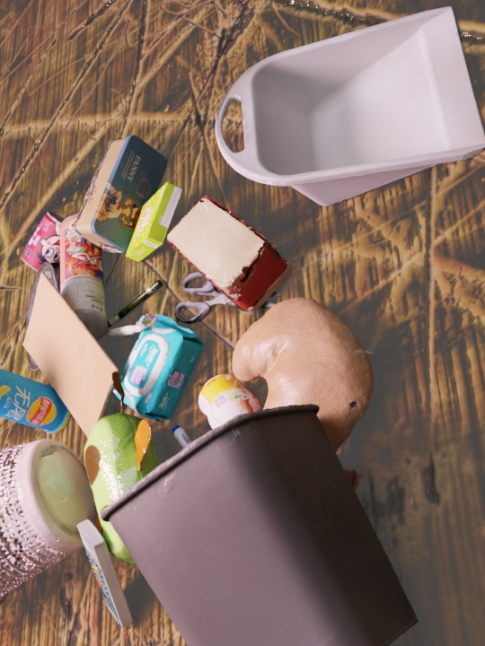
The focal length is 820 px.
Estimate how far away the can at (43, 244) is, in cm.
141.0
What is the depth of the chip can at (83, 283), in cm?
128.4
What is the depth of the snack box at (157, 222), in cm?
118.6
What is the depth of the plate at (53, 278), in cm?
134.6
